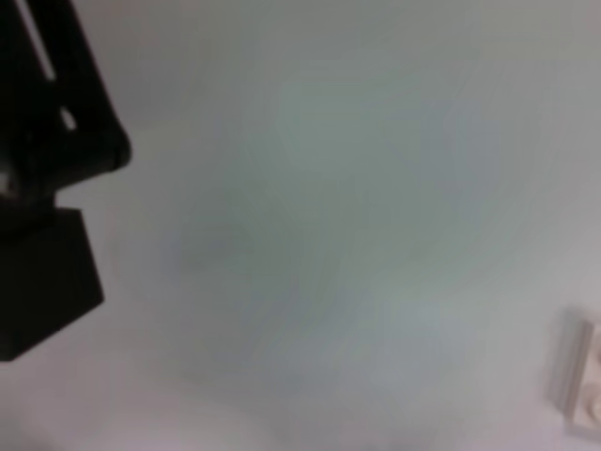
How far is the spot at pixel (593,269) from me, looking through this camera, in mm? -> 181 mm
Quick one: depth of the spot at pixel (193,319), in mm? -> 204 mm
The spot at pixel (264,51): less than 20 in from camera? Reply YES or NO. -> YES
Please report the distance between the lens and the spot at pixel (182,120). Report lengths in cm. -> 20.5 cm
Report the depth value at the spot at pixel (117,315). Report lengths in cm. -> 20.9 cm
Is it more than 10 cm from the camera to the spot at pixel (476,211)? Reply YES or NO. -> YES
